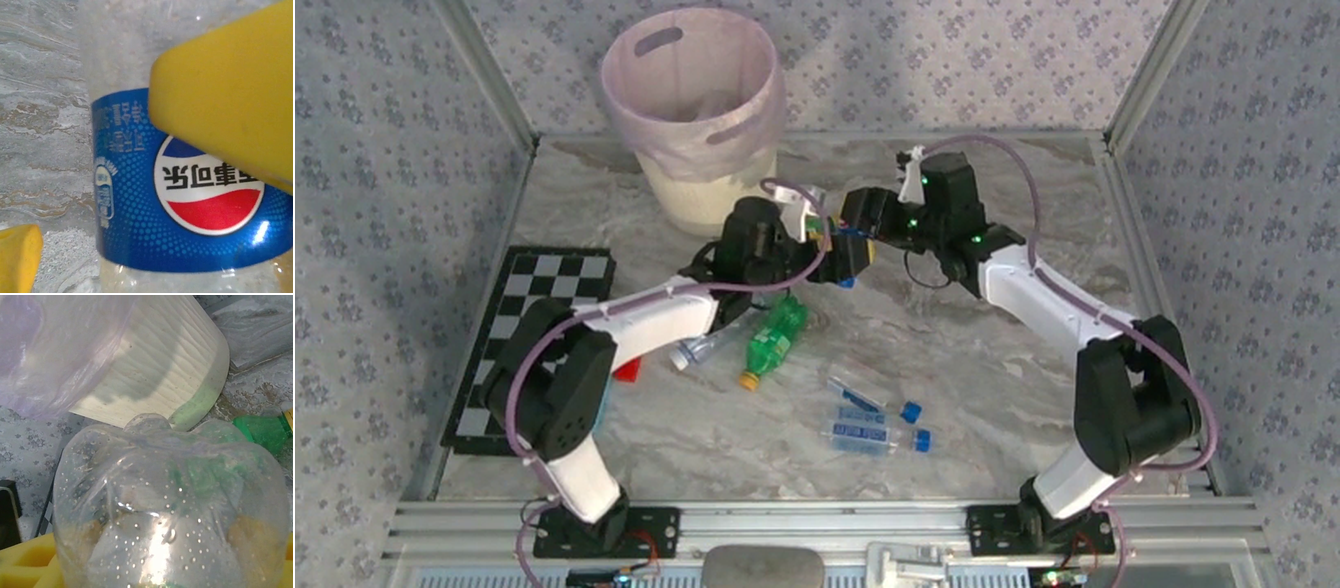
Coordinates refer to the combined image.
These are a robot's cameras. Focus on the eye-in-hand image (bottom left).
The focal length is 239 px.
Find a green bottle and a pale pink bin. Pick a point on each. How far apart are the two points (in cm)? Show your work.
Green bottle: at (268, 430), depth ≈ 24.6 cm
Pale pink bin: at (149, 362), depth ≈ 26.4 cm
Offset across the image ≈ 14.6 cm
Depth offset = 26.4 − 24.6 = 1.8 cm
Total distance = √(offset across the image² + depth offset²) = √(14.6² + 1.8²) = 14.7 cm
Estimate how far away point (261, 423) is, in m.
0.25
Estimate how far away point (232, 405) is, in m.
0.33
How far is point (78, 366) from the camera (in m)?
0.22
